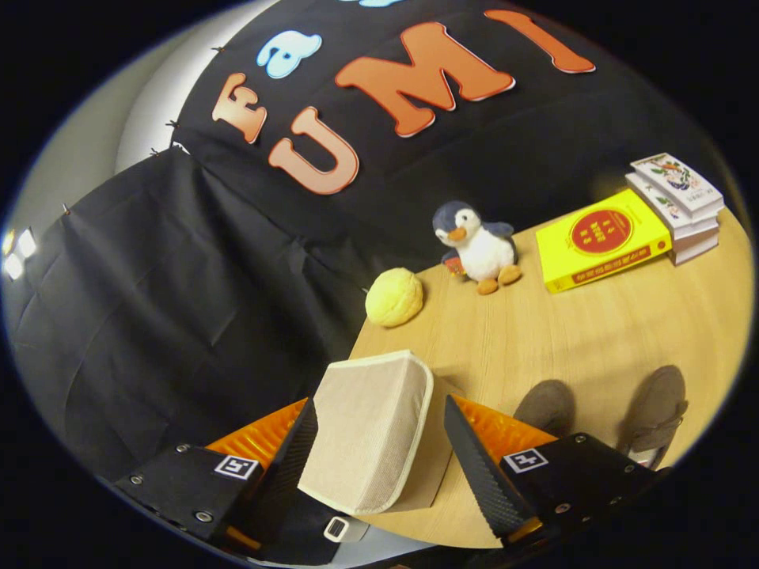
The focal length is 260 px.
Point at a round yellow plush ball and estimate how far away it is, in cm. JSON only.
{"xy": [394, 296], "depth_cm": 64.0}
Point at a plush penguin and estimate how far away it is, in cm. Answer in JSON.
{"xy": [479, 244], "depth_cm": 51.0}
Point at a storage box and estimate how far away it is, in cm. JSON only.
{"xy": [371, 432], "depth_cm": 26.4}
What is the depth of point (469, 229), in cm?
49.3
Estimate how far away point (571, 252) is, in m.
0.386
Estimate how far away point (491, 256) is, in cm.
50.6
